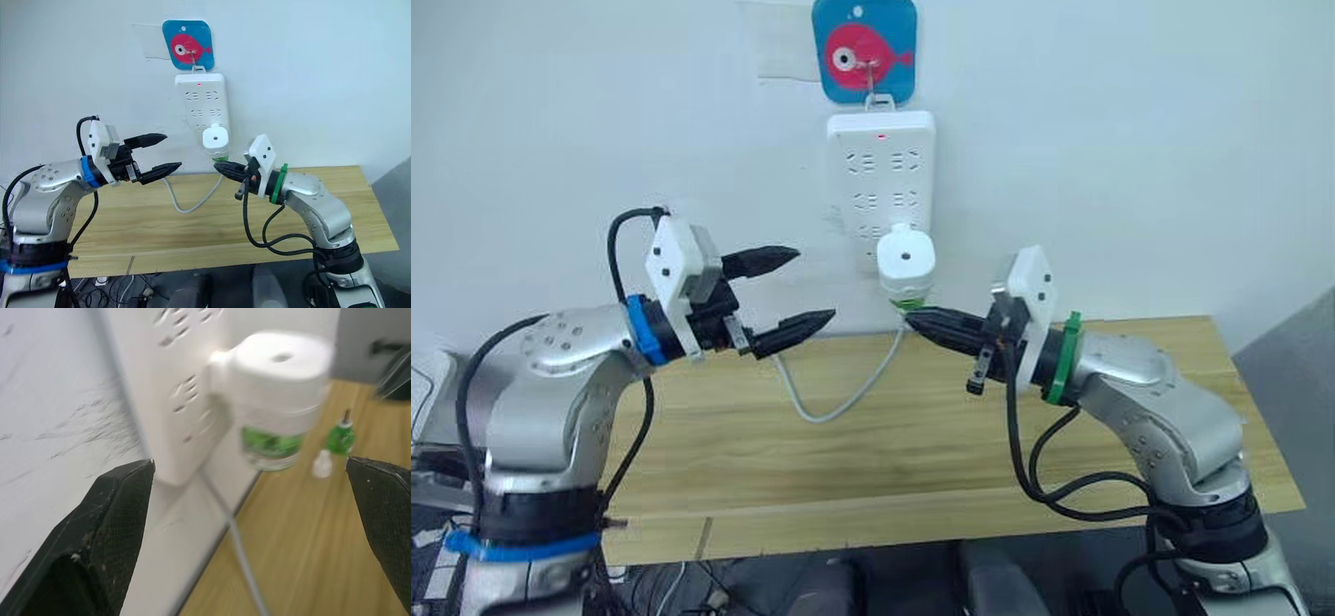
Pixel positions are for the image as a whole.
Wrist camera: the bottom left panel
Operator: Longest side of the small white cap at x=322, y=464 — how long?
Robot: About 0.041m, I think.
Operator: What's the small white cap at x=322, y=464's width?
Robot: Roughly 0.027m.
